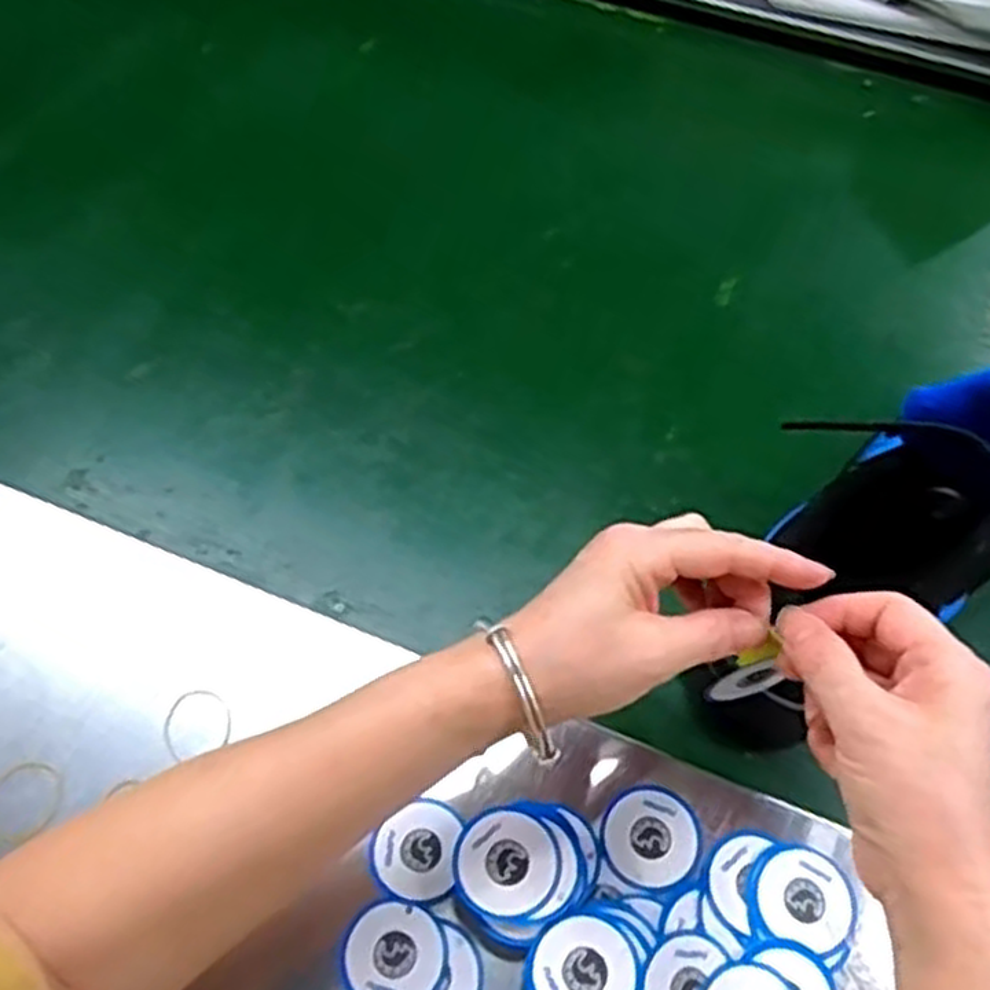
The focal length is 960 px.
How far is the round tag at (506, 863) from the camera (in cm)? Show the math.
Opposite edges: (506, 807), (506, 921)
Physical size ≈ 5.2 cm
Size in the image = 921 - 807 = 114 px
Depth = focal length × physical size / size in the image = 960 × 5.2 / 114 = 43.8 cm
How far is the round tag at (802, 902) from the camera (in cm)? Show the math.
Opposite edges: (812, 849), (813, 954)
Physical size ≈ 4.9 cm
Size in the image = √((813 - 812)² + (954 - 849)²) = 105 px
Depth = focal length × physical size / size in the image = 960 × 4.9 / 105 = 44.8 cm
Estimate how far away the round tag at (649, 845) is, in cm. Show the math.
Opposite edges: (651, 785), (651, 892)
Physical size ≈ 5.2 cm
Size in the image = 892 - 785 = 107 px
Depth = focal length × physical size / size in the image = 960 × 5.2 / 107 = 46.7 cm
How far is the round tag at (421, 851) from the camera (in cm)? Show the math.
Opposite edges: (421, 798), (421, 904)
Physical size ≈ 5.1 cm
Size in the image = 904 - 798 = 106 px
Depth = focal length × physical size / size in the image = 960 × 5.1 / 106 = 46.2 cm
